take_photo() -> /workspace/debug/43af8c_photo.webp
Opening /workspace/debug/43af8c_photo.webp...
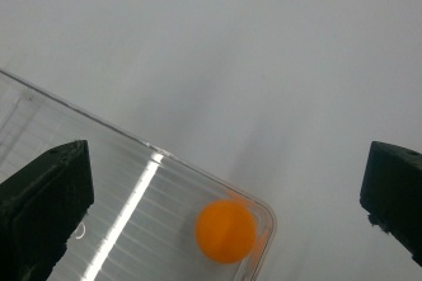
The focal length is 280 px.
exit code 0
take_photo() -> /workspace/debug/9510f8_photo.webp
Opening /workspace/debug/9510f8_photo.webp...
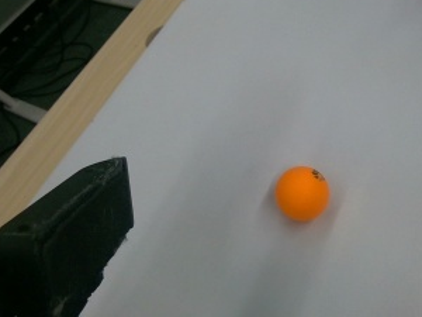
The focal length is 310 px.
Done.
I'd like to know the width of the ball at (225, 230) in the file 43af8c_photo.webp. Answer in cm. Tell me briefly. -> Best guess: 3.9 cm.
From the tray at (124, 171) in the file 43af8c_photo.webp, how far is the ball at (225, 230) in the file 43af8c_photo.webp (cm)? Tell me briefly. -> About 10.8 cm, straight-line.
